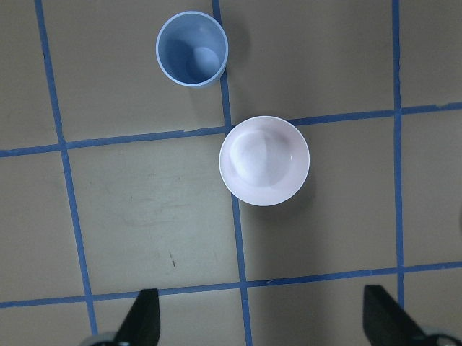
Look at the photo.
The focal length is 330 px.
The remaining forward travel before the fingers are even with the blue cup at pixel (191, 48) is 0.32 metres.
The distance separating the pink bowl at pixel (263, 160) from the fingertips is 0.33 metres.
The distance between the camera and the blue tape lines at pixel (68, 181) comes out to 0.49 metres.
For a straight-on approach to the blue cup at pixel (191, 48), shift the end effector 0.07 metres left and 0.20 metres up.
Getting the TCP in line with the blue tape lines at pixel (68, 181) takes 0.26 metres left and 0.01 metres up.
